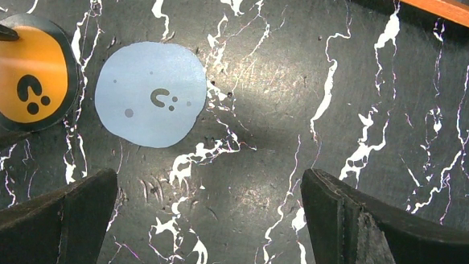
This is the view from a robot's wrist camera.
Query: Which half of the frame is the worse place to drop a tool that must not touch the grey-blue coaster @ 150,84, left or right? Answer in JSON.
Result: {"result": "left"}
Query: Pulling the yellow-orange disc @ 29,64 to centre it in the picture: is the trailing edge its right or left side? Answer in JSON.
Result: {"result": "left"}
